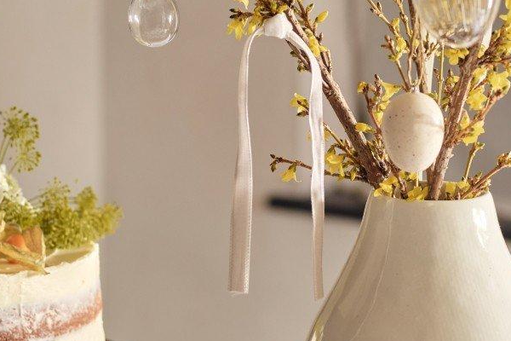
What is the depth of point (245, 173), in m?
0.99
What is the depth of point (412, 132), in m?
0.88
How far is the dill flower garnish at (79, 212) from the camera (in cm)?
127.2
